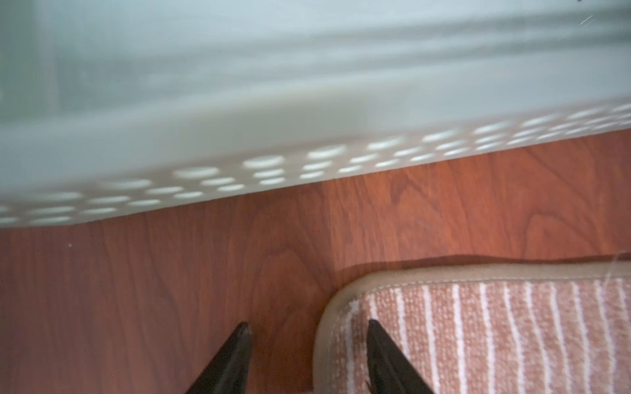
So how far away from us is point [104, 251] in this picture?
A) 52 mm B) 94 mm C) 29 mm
B
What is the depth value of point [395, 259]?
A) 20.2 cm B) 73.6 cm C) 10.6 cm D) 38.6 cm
C
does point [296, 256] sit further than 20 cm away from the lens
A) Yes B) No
B
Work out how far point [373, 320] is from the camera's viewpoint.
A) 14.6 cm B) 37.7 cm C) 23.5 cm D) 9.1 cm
D
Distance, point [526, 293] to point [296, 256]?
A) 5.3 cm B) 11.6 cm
B
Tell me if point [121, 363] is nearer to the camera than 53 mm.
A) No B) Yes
A
